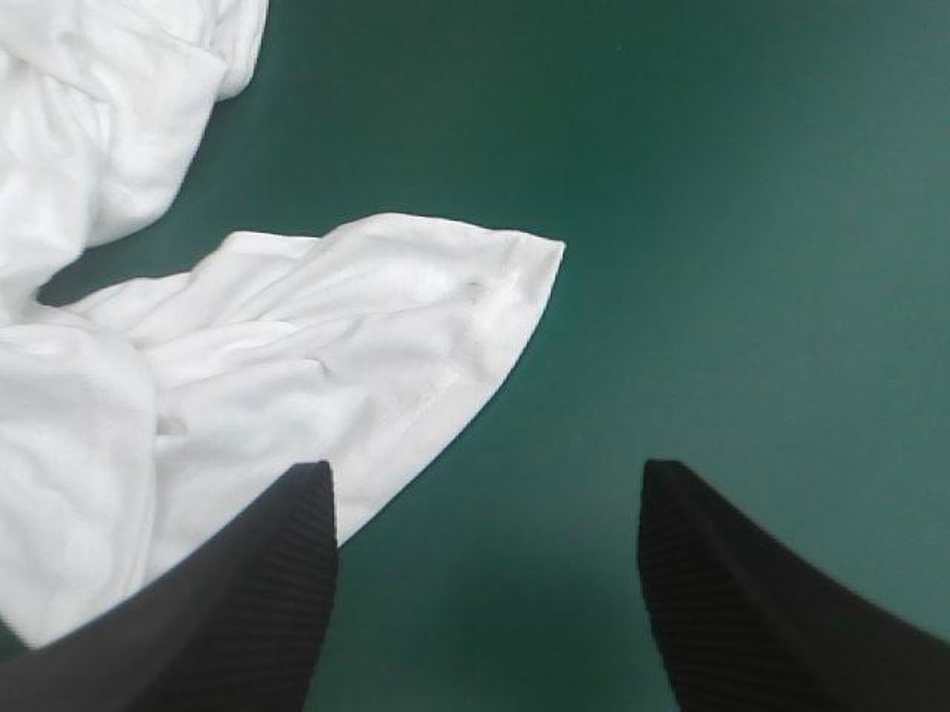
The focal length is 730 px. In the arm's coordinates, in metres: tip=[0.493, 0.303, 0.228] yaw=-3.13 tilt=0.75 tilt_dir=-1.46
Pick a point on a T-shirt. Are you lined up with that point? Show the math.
T-shirt: pixel (193, 386)
Going straight down, the gripper lands at: (511, 567)
Offset right in the image: about -0.111 m
Offset up in the image: about 0.059 m
Image right, in the arm's axes = (cos(yaw), sin(yaw)) = (cos(-3.13), sin(-3.13)) = (-1.000, -0.012)
Image up, in the arm's axes = (-sin(yaw), cos(yaw)) = (0.012, -1.000)
Move = offset right * image right + offset up * image up = -0.111 * (-1.000, -0.012) + 0.059 * (0.012, -1.000) = (0.112, -0.058) m
Target = tip + move = (0.493, 0.303) + (0.112, -0.058) = (0.605, 0.245) m
Distance to move = sqrt(0.112^2 + (-0.058)^2) = 0.126 m
Lined up (within 0.02 m)? 0.126 >= 0.02, so no
